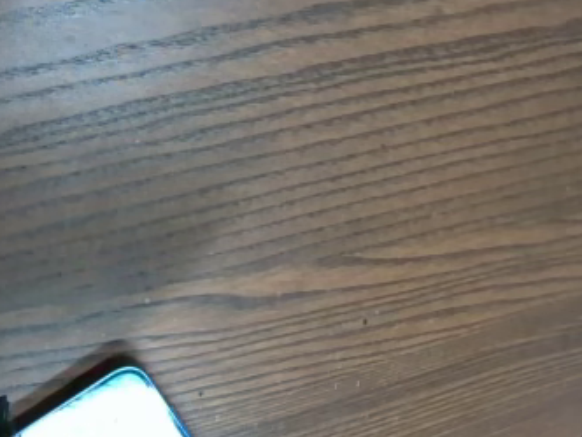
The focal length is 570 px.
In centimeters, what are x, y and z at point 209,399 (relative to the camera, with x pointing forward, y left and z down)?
(23.1, 3.3, 7.4)

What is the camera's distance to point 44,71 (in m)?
0.17

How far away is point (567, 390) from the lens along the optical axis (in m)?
0.36

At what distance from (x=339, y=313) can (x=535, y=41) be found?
0.502 feet

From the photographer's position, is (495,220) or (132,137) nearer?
(132,137)

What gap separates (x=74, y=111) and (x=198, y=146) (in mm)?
43

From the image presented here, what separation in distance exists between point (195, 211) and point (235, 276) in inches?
1.26

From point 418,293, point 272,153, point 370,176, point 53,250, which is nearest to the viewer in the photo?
point 53,250

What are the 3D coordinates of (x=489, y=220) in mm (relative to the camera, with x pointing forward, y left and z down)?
(280, -97, 1)

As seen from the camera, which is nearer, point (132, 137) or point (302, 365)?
point (132, 137)

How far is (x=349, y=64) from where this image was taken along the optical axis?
22.0 centimetres

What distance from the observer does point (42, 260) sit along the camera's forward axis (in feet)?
0.61

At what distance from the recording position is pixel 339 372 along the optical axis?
0.855 ft

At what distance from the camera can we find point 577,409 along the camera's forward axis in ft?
1.21

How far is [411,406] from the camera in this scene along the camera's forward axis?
0.954ft

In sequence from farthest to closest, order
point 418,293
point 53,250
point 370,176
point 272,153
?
point 418,293 > point 370,176 > point 272,153 > point 53,250

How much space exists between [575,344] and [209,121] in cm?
27.5

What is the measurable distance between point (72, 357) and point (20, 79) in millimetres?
95

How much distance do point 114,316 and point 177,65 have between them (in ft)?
0.30

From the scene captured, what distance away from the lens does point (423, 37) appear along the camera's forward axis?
232mm

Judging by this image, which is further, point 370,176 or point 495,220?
point 495,220

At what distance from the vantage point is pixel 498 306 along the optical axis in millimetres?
302

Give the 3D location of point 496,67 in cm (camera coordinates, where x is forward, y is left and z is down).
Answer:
(25.6, -9.2, -6.7)
